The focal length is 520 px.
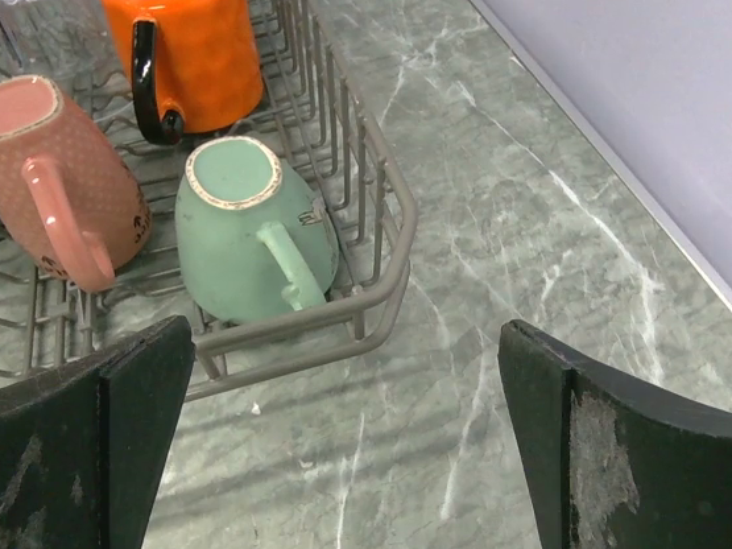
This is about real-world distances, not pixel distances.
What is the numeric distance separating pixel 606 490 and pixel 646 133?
1.111ft

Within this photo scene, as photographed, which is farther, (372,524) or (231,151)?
(231,151)

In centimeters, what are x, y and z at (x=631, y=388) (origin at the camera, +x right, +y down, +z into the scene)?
(4.8, 2.1, 9.3)

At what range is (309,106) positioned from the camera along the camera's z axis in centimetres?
37.8

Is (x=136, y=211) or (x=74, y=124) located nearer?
(x=74, y=124)

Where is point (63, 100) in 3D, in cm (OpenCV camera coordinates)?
(-13.7, -7.9, 23.1)

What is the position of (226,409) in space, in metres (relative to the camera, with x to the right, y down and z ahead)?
(-0.067, 0.065, 0.250)

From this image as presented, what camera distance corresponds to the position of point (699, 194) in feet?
1.08

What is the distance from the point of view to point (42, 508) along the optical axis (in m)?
0.08

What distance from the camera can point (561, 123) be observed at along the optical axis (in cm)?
37.1

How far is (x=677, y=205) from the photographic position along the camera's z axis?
0.35 meters

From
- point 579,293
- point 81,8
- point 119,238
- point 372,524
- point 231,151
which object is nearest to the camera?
point 372,524

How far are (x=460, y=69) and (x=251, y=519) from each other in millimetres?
347

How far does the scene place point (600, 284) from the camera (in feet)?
0.96

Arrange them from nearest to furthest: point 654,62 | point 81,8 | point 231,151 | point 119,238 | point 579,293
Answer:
point 231,151 → point 119,238 → point 579,293 → point 81,8 → point 654,62

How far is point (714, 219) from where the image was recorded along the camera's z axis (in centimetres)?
32.4

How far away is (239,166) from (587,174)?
0.23 meters

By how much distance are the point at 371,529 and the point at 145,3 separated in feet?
0.96

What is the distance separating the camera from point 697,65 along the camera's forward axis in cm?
30.8

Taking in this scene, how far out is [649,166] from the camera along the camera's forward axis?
0.36 meters

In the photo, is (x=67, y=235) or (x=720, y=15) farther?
(x=720, y=15)

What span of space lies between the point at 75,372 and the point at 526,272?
249 millimetres

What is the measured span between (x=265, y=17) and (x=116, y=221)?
0.870 ft
